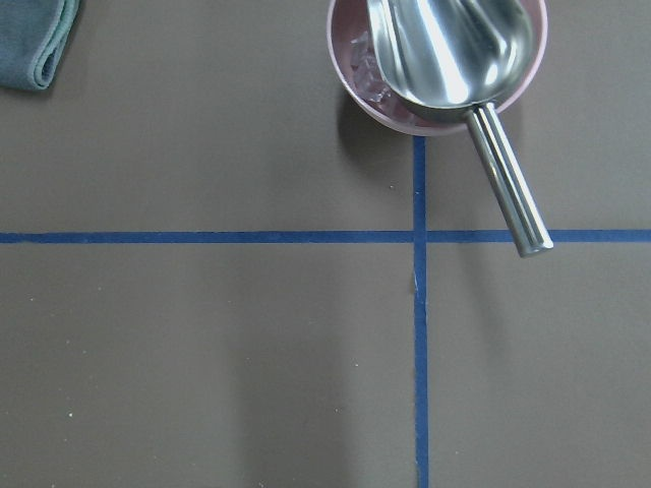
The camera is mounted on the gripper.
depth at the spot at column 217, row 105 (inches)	16.0
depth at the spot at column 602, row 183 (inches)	14.5
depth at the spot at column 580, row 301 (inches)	14.3
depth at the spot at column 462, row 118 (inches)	11.5
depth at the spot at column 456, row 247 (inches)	14.8
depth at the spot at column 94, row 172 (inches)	16.3
